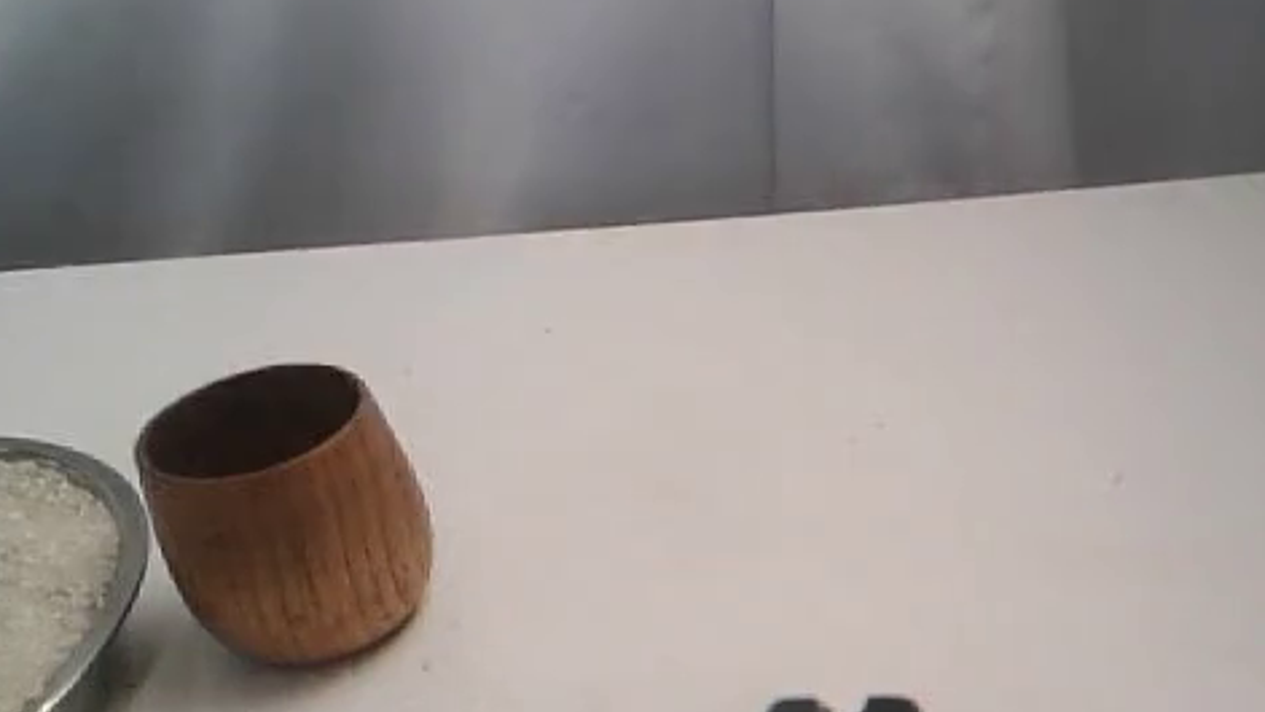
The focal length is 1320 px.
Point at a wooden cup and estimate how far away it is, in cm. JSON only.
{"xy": [291, 517], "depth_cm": 37.8}
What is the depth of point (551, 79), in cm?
84.3
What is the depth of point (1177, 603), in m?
0.413
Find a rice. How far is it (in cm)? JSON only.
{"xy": [38, 538], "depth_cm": 42.2}
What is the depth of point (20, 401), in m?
0.565
